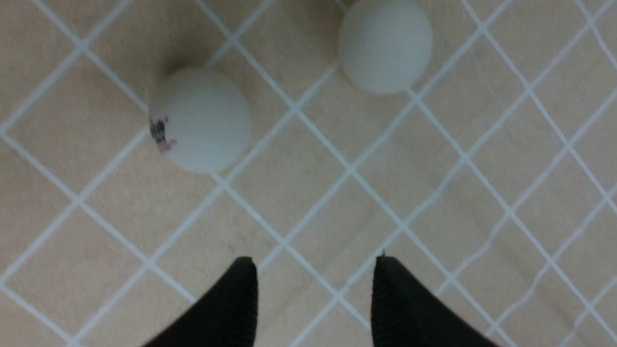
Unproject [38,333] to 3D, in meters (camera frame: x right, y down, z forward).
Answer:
(-0.117, 0.069, 0.194)

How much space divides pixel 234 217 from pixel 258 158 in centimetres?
3.0

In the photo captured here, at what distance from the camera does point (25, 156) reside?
186mm

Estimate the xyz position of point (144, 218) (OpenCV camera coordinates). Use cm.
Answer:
(-7.2, 2.0, 19.9)

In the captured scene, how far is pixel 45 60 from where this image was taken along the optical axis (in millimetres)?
183

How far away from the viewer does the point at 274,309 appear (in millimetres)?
215

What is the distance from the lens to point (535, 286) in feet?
0.804

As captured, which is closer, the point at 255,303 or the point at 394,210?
the point at 255,303

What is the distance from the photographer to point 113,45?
188mm

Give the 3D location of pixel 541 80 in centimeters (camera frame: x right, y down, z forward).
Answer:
(12.0, -4.8, 23.3)

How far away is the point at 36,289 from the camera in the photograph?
0.630ft

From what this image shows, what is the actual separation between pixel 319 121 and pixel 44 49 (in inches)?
4.64

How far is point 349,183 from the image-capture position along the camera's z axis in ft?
0.713

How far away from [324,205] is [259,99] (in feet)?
0.191

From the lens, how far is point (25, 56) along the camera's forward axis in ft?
0.596

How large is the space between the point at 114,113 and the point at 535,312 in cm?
23.6

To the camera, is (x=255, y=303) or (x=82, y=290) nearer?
(x=255, y=303)

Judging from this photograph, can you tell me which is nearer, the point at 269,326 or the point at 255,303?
the point at 255,303

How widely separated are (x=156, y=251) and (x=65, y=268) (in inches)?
1.49

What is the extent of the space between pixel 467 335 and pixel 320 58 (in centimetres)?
15.4

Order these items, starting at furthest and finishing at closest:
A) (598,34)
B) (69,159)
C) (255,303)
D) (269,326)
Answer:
(598,34) > (269,326) > (69,159) > (255,303)

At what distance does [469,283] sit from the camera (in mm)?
236

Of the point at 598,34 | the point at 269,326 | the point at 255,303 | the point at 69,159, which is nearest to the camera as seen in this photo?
the point at 255,303
